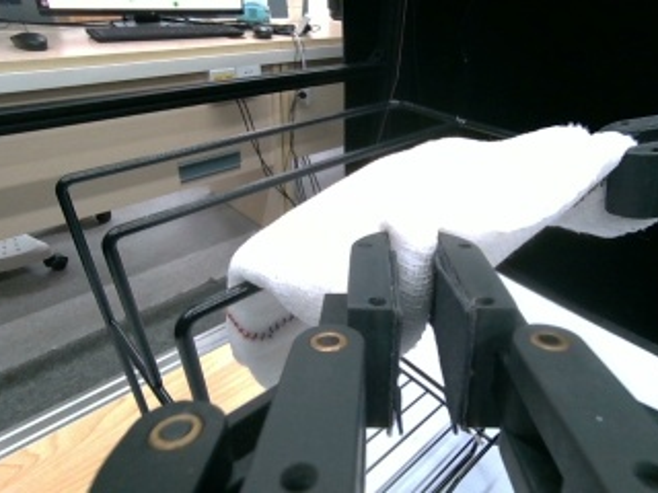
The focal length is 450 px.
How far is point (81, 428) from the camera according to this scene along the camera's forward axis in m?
0.408

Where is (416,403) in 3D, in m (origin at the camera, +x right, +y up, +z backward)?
(0.080, -0.144, -0.402)

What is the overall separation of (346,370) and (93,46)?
1419 millimetres

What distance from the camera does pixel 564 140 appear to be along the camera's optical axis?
0.408ft

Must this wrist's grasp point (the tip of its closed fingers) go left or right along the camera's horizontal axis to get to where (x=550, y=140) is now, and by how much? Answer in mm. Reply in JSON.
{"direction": "right", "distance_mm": 45}

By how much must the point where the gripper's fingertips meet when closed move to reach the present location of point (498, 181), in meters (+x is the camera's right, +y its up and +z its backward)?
(0.026, 0.025, -0.002)

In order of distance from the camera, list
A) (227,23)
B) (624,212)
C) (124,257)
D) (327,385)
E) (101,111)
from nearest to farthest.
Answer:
(327,385) → (624,212) → (101,111) → (227,23) → (124,257)

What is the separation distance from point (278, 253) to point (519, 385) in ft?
0.201

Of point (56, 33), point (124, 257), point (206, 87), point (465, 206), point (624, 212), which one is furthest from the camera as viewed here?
point (124, 257)

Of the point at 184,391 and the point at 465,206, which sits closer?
the point at 465,206

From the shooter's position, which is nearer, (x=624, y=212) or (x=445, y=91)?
(x=624, y=212)

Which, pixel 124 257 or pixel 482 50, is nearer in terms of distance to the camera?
pixel 482 50

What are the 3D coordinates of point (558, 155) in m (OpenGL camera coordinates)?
(0.064, 0.026, -0.120)

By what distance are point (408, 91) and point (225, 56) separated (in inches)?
21.57

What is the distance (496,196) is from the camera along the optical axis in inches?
4.36

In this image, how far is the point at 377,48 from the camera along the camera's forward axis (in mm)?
1270

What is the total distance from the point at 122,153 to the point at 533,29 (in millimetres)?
1153

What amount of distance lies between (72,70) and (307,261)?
1.208 metres

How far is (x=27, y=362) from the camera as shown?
4.173ft

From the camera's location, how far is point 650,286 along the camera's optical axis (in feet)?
3.048

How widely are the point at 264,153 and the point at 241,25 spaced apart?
438mm

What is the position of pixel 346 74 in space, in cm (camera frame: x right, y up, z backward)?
(5.0, 46.9, -121.8)

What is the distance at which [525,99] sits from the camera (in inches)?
46.72

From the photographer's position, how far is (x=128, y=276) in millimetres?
1603

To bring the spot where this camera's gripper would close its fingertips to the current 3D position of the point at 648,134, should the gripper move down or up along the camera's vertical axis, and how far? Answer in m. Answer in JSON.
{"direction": "up", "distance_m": 0.045}

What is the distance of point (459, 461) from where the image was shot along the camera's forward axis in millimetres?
355

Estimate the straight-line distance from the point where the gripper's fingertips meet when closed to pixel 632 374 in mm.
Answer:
445
